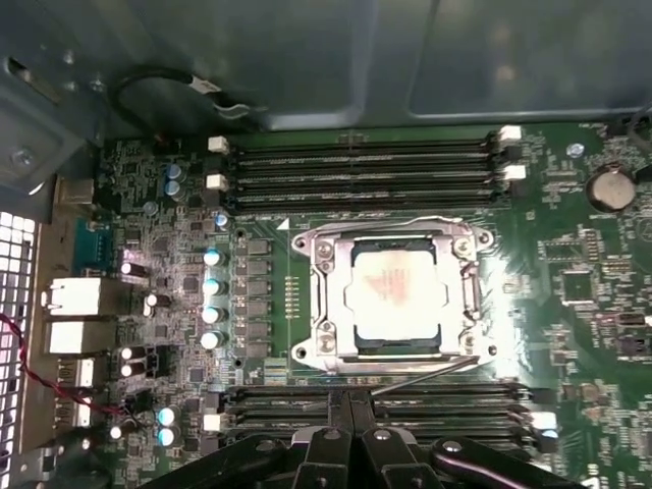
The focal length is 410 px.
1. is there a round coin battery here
Yes
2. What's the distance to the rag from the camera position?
The camera can't see the rag from here.
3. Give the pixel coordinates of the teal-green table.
I don't see any teal-green table in this image.
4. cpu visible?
Yes
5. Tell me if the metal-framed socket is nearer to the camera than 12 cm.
No
